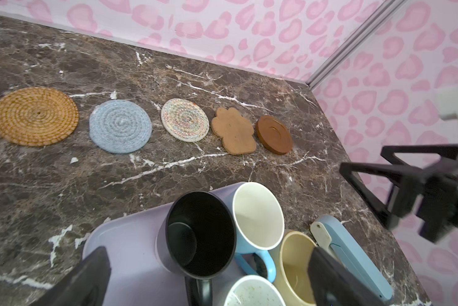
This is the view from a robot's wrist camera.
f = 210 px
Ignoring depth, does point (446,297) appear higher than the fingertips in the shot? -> No.
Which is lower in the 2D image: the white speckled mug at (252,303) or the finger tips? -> The white speckled mug at (252,303) is lower in the 2D image.
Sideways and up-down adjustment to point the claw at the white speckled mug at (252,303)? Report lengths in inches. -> About 2.5 inches right and 9.0 inches down.
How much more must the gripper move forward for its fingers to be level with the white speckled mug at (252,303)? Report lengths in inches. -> Approx. 3.9 inches.
